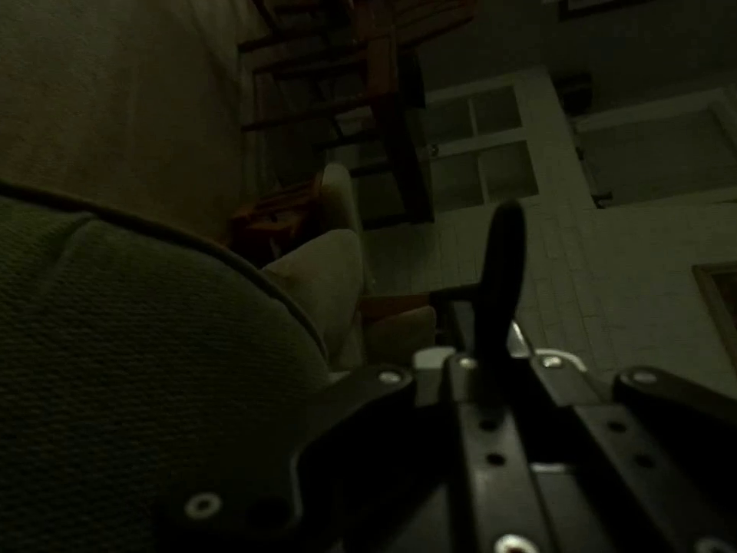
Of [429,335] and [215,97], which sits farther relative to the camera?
[215,97]

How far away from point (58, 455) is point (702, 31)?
130.66 inches

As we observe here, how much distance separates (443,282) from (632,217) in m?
0.77

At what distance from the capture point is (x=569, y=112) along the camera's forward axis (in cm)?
288.2

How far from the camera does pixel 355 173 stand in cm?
247.9

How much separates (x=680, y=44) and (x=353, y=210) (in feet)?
7.14

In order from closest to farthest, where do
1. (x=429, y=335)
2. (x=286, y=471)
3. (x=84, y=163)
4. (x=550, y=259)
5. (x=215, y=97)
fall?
(x=286, y=471), (x=84, y=163), (x=429, y=335), (x=215, y=97), (x=550, y=259)

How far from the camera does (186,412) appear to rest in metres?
0.19

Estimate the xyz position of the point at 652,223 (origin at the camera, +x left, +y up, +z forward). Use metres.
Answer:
(-1.078, 0.202, 2.130)

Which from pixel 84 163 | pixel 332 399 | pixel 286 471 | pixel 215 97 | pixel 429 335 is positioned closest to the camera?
pixel 286 471

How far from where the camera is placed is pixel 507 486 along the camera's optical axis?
0.08 metres

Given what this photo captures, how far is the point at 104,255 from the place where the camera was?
0.21 meters

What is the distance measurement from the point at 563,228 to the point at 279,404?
83.73 inches

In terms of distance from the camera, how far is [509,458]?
8.9cm

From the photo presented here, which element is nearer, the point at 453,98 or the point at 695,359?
the point at 695,359

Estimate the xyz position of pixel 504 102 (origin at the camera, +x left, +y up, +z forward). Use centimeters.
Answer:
(-67.4, 86.1, 278.8)

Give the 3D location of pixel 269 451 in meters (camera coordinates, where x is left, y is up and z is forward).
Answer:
(0.017, -0.030, 0.097)

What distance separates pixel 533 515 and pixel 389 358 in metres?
1.31

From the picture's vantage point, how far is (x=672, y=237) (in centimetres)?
207.5

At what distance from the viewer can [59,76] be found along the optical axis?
1086 mm

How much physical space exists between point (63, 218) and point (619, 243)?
2.16 metres

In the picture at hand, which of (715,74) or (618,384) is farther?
(715,74)

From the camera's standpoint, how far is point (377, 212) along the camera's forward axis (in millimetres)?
2340
